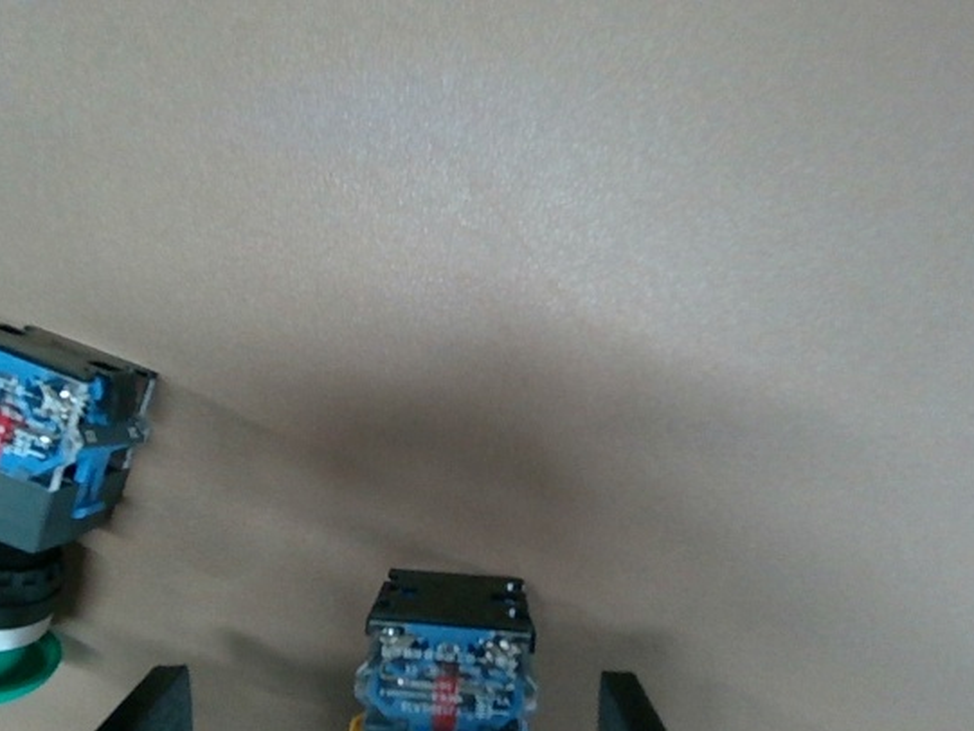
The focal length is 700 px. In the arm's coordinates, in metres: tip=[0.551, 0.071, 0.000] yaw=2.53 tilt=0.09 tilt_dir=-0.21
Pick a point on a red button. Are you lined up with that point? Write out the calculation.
Red button: pixel (443, 712)
Spot straight below the gripper: (401, 688)
Error right in the picture ~ 0.013 m
Error up in the picture ~ 0.006 m, after correcting for the viewing angle (in raw pixels, the point is below the landing spot)
Picture right, in the arm's axes = (cos(yaw), sin(yaw)) = (cos(2.53), sin(2.53)) = (-0.819, 0.574)
Picture up, in the arm's axes = (-sin(yaw), cos(yaw)) = (-0.574, -0.819)
Move = error right * picture right + error up * picture up = 0.013 * (-0.819, 0.574) + 0.006 * (-0.574, -0.819) = (-0.014, 0.003) m
Target = tip + move = (0.551, 0.071) + (-0.014, 0.003) = (0.537, 0.074) m
Length of the move = sqrt((-0.014)**2 + 0.003**2) = 0.014 m
Lined up (within 0.02 m)? 0.014 < 0.02, so yes
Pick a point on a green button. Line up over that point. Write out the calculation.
Green button: pixel (0, 496)
Spot straight below the gripper: (401, 688)
Error right in the picture ~ -0.076 m
Error up in the picture ~ 0.051 m
Picture right, in the arm's axes = (cos(yaw), sin(yaw)) = (cos(2.53), sin(2.53)) = (-0.819, 0.574)
Picture up, in the arm's axes = (-sin(yaw), cos(yaw)) = (-0.574, -0.819)
Move = error right * picture right + error up * picture up = -0.076 * (-0.819, 0.574) + 0.051 * (-0.574, -0.819) = (0.033, -0.085) m
Target = tip + move = (0.551, 0.071) + (0.033, -0.085) = (0.584, -0.014) m
Length of the move = sqrt(0.033**2 + (-0.085)**2) = 0.091 m
Lined up before the move (within 0.02 m)? 0.091 >= 0.02, so no
